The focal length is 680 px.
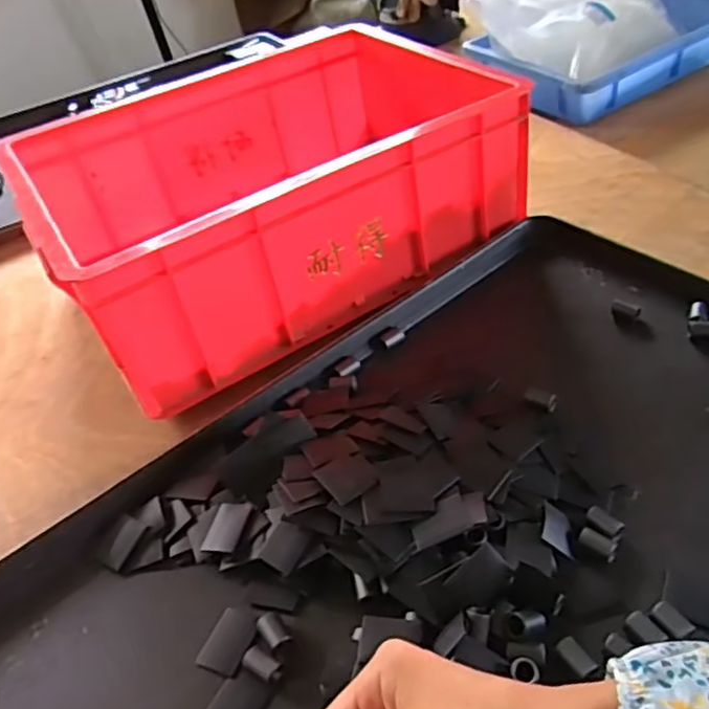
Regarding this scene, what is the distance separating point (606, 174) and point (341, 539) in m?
0.523

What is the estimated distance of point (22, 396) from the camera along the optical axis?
60.9 centimetres

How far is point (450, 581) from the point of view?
36.8 centimetres

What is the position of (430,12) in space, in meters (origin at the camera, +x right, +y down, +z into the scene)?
(0.129, -0.577, 1.112)

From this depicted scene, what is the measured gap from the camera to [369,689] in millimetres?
298

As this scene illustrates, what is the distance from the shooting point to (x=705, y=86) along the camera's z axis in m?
0.882

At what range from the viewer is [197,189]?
29.97 inches

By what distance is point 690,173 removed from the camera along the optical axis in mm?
744

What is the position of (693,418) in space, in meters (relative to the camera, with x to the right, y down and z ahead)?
(0.236, 0.044, 0.460)

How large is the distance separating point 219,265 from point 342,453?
0.164 meters

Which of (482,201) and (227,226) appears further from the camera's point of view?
(482,201)

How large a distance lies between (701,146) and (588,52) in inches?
8.81

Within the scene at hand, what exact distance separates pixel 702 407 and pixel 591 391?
77 mm

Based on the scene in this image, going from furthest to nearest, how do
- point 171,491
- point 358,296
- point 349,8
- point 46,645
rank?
1. point 349,8
2. point 358,296
3. point 171,491
4. point 46,645

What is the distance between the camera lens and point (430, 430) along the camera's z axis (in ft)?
1.512

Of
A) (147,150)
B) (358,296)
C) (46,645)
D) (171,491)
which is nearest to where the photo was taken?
(46,645)

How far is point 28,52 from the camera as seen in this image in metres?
2.501

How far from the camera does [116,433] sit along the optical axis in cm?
55.3

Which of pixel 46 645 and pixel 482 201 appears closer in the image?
pixel 46 645

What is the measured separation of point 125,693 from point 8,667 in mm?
78

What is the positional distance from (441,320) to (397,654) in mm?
324

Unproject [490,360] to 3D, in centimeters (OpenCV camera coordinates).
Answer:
(10.9, 0.5, 53.5)

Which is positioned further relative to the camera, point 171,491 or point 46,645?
point 171,491
